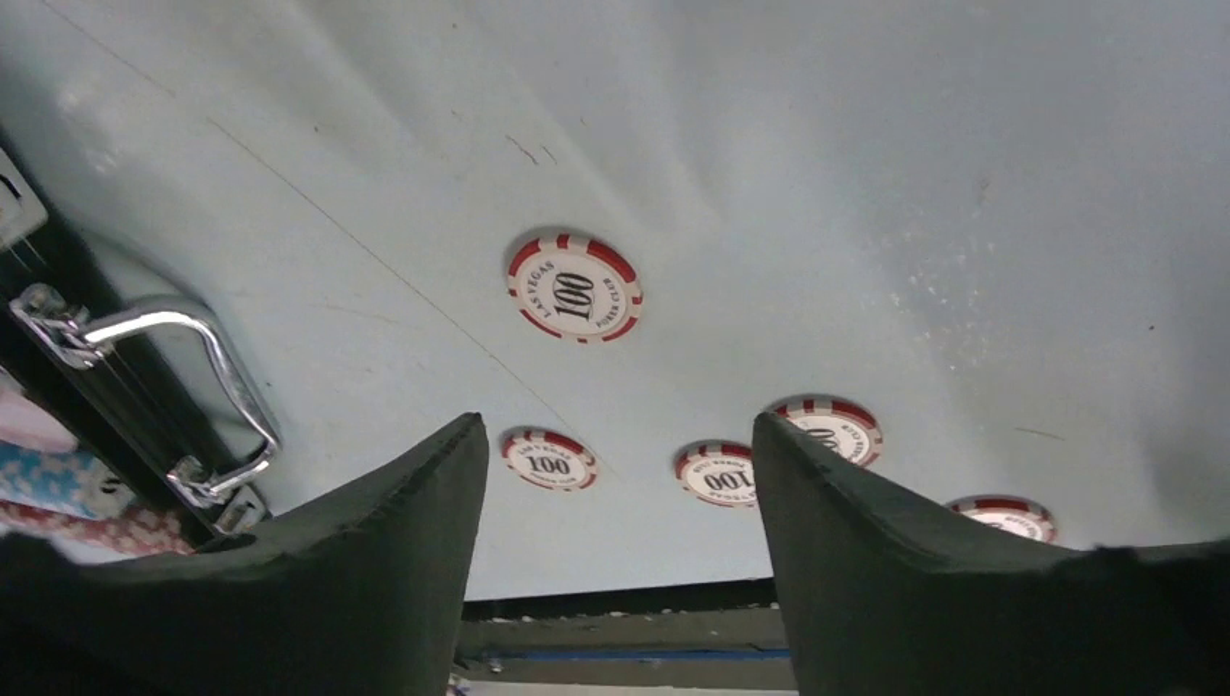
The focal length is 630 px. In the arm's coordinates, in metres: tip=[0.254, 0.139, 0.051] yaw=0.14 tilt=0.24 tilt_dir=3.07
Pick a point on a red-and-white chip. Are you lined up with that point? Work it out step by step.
Red-and-white chip: at (575, 289)
Where the gripper would land: (655, 295)
Error right in the image ≈ -0.023 m
Error up in the image ≈ 0.001 m
Image right, in the arm's axes = (cos(yaw), sin(yaw)) = (cos(0.14), sin(0.14)) = (0.990, 0.140)
Image up, in the arm's axes = (-sin(yaw), cos(yaw)) = (-0.140, 0.990)
Move = error right * image right + error up * image up = -0.023 * (0.990, 0.140) + 0.001 * (-0.140, 0.990) = (-0.023, -0.002) m
New position = tip + move = (0.254, 0.139) + (-0.023, -0.002) = (0.231, 0.137) m
Length of the move = sqrt((-0.023)^2 + (-0.002)^2) = 0.023 m
Lined up (within 0.02 m)? 0.023 >= 0.02, so no
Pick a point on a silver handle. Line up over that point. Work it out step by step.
Silver handle: at (79, 337)
Where the gripper would land: (655, 295)
Error right in the image ≈ -0.183 m
Error up in the image ≈ -0.021 m
Image right, in the arm's axes = (cos(yaw), sin(yaw)) = (cos(0.14), sin(0.14)) = (0.990, 0.140)
Image up, in the arm's axes = (-sin(yaw), cos(yaw)) = (-0.140, 0.990)
Move = error right * image right + error up * image up = -0.183 * (0.990, 0.140) + (-0.021) * (-0.140, 0.990) = (-0.178, -0.046) m
New position = tip + move = (0.254, 0.139) + (-0.178, -0.046) = (0.076, 0.093) m
Length of the move = sqrt((-0.178)^2 + (-0.046)^2) = 0.184 m
Lined up to begin with (within 0.02 m)? 0.184 >= 0.02, so no
